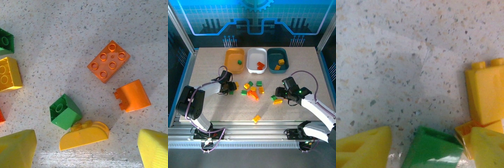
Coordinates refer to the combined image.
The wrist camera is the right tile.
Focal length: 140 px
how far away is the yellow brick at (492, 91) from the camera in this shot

8.9 centimetres.

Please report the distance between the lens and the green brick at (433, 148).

8.6 centimetres.

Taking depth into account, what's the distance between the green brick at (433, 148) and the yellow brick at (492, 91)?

5.4 centimetres.

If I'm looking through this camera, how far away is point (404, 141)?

10.0 centimetres.

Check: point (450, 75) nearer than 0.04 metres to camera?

No.

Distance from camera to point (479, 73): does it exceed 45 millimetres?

Yes.

